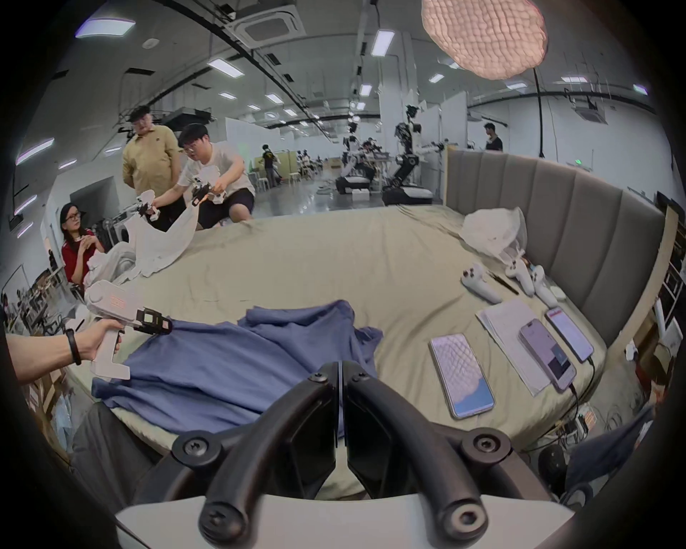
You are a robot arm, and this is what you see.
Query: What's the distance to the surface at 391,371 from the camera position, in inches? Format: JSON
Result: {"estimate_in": 11.3}
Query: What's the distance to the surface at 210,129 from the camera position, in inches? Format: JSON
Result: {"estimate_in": 187.9}
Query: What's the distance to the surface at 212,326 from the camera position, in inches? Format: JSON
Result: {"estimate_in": 14.4}
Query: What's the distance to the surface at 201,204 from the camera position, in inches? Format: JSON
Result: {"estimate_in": 50.1}
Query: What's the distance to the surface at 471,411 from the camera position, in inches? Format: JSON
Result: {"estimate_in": 8.0}
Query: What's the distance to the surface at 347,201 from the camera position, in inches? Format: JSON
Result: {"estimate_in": 136.2}
